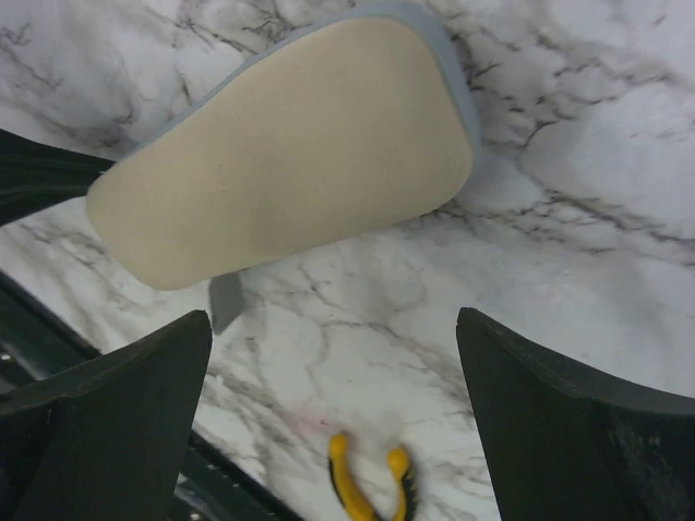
**Question:** How far is the spot at (418, 176) from me, looking through this camera? Give it in mm. Tell me briefly.
**Answer:** Looks like 140 mm.

**Question:** If you measured straight from the spot at (217, 86) to the spot at (507, 318) with a ruler, what would you get? Give it in mm. Tell me briefly.
**Answer:** Around 179 mm.

**Question:** Depth estimate for the spot at (507, 318), please. Give it in mm. Answer in a sentence.
**Answer:** I'd estimate 199 mm.

